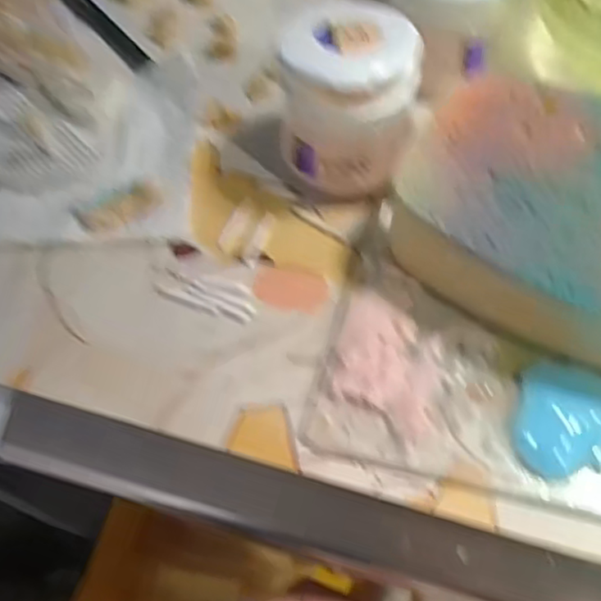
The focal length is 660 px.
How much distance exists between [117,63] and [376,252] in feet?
0.49

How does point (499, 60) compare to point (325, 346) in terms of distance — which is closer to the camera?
point (325, 346)

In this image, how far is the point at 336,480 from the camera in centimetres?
21.0

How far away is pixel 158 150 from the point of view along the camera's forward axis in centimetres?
28.8

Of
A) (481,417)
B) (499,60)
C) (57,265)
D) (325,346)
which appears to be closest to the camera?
(481,417)

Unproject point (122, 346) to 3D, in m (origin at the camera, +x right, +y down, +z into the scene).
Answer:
(-0.063, 0.018, 0.243)

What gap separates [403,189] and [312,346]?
0.06m

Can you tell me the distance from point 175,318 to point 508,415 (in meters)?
0.12

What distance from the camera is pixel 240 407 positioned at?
8.92 inches

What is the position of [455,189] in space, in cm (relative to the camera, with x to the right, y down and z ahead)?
(5.2, -3.6, 21.9)

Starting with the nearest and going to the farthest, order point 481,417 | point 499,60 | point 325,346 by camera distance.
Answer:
point 481,417, point 325,346, point 499,60

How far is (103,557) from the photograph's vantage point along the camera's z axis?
1.136 feet

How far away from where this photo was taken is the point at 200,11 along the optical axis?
1.116 ft

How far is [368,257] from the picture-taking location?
0.830 ft

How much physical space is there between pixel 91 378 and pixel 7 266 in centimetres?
6.2

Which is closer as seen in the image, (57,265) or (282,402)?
(282,402)

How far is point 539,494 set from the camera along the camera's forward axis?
0.20 m

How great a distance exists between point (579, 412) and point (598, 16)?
0.15 m

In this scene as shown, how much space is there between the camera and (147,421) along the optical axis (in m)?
0.23

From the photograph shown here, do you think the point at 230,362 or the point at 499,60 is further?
the point at 499,60

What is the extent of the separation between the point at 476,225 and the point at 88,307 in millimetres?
143

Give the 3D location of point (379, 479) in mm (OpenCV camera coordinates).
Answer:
(26, 59, 208)

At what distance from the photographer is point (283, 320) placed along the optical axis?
0.24 metres
